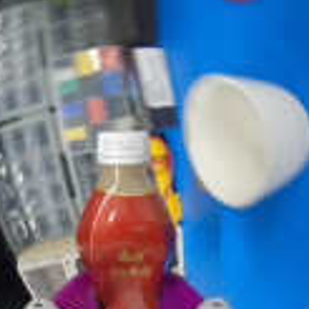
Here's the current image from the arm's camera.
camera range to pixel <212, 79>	136 mm.
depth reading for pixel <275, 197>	202 mm.
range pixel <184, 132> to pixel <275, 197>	194 mm.
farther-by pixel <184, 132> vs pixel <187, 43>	78 mm.
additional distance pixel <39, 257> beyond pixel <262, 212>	129 mm.
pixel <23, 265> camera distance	326 mm.
